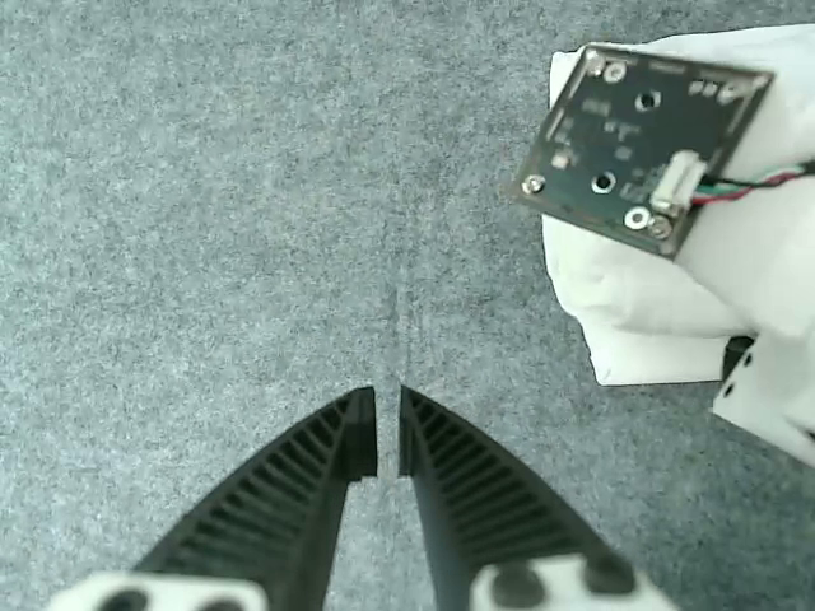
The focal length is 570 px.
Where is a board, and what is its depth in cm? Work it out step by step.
Position in the image: (642, 127)
Endpoints: (639, 248), (708, 63)
Apparent size = √((708 - 639)² + (248 - 63)²) = 197 px
True size ≈ 4.4 cm
Depth = focal length · true size / apparent size = 570 · 4.4 / 197 = 12.7 cm
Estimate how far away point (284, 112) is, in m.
0.283
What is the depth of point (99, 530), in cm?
29.5
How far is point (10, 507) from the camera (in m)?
0.305
